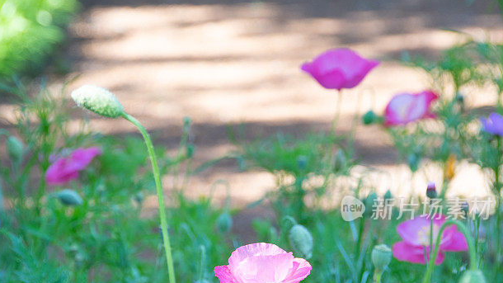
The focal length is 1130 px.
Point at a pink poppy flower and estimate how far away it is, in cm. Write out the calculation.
Pixel: (261, 273)
Endpoints: (217, 276), (310, 269)
Size in the image = √((310 − 217)² + (276 − 269)²) = 93 px
Real size ≈ 4.9 cm
Distance = focal length × real size ÷ size in the image = 1130 × 4.9 ÷ 93 = 59.5 cm
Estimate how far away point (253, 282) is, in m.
0.596
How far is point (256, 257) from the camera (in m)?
0.602
